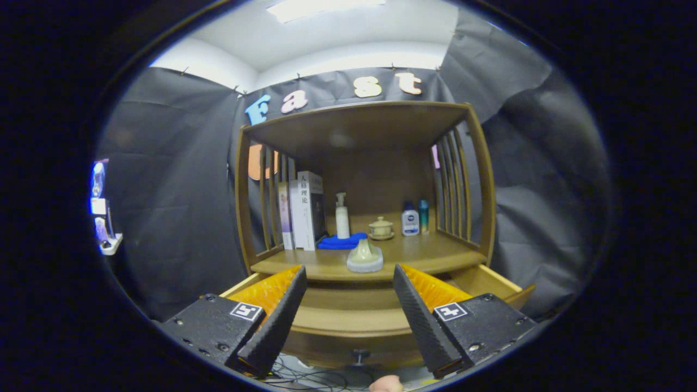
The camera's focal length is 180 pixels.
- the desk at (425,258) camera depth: 35 centimetres
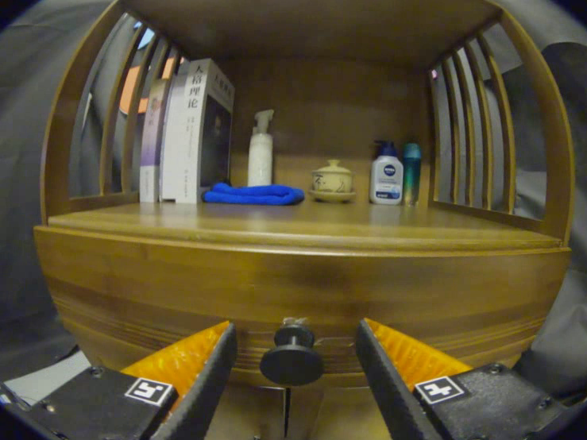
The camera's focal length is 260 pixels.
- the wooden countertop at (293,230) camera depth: 18 centimetres
